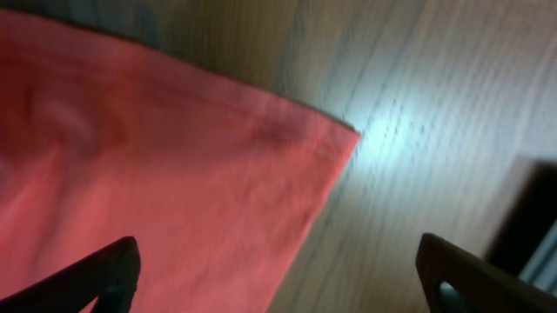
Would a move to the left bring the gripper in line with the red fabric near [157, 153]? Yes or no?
Yes
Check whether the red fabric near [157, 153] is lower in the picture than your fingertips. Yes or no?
No
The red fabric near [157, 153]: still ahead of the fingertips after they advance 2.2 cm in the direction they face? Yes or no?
Yes
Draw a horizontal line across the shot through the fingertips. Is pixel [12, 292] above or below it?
Below
